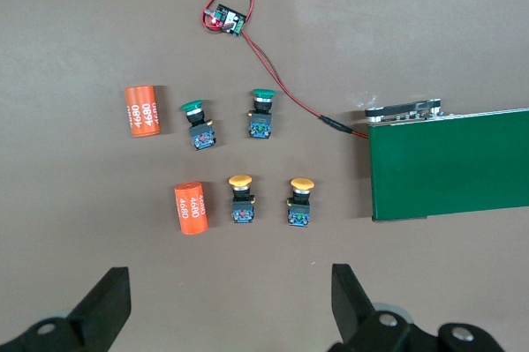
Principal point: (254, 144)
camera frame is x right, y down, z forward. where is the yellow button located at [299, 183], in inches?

[3.0, 2.6, 22.5]

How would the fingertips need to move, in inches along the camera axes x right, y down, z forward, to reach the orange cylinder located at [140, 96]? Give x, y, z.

[-6.7, -5.4, 14.8]

